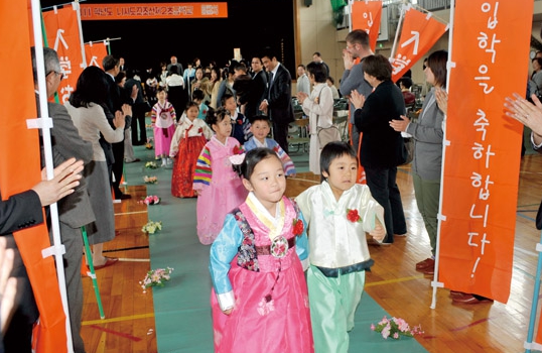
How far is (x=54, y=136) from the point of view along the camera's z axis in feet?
8.60

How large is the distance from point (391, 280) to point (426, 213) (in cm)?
55

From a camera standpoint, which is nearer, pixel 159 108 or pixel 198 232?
pixel 198 232

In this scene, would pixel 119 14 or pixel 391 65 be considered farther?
pixel 119 14

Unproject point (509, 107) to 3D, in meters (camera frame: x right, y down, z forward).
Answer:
(1.05, -0.30, 2.38)

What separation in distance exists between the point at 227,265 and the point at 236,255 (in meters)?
0.08

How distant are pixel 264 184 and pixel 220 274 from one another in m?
0.41

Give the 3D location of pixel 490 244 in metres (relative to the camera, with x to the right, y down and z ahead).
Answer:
(1.30, 0.40, 3.22)

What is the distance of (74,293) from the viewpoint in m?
2.68

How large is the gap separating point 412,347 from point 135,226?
11.2 ft

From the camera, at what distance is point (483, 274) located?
3.28 meters

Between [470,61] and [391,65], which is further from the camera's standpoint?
[391,65]

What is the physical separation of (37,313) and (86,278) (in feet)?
7.35

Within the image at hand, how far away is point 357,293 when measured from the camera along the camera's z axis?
2.80 metres

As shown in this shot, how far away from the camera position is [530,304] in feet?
11.2

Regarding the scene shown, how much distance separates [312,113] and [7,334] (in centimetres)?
470

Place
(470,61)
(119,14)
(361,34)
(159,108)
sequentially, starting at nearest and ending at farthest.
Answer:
(470,61)
(361,34)
(159,108)
(119,14)

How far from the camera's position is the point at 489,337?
10.0 ft

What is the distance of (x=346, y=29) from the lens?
17.1 metres

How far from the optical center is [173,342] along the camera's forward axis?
10.3ft

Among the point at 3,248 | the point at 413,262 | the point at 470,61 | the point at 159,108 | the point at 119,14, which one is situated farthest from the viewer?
the point at 119,14

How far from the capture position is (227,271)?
225 centimetres

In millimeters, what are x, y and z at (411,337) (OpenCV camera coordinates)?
(796, 910, 3095)
